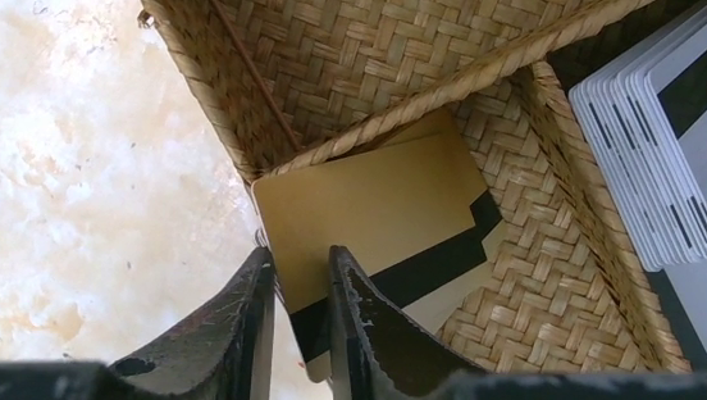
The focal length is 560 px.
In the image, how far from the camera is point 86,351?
253 mm

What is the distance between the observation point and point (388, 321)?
0.095 meters

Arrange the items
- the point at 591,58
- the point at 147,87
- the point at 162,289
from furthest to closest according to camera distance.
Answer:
the point at 162,289, the point at 147,87, the point at 591,58

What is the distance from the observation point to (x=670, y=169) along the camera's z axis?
14.3cm

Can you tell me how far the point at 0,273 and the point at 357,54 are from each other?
0.195m

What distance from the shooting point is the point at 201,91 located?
6.03 inches

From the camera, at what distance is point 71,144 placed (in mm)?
229

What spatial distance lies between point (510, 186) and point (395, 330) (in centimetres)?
13.0

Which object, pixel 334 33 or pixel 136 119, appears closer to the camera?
pixel 334 33

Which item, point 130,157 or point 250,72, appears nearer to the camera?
point 250,72

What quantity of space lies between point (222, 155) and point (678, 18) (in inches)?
6.40

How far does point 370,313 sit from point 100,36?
0.588ft

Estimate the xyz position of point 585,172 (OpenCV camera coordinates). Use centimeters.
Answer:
(6.0, -0.7, 14.8)

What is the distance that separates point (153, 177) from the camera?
8.98 inches

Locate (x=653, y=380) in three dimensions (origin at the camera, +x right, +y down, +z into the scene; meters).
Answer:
(0.018, 0.011, 0.035)

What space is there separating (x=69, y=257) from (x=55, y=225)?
16mm

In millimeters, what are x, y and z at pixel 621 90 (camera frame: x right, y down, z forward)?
(66, -27, 141)

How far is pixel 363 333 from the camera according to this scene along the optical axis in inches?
3.53

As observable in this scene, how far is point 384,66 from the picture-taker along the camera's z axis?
20.3 cm

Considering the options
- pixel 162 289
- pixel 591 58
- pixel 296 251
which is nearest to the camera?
pixel 296 251

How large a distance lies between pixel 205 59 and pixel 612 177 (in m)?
0.118

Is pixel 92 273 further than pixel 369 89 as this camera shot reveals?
Yes

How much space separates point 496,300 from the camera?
22.1 centimetres
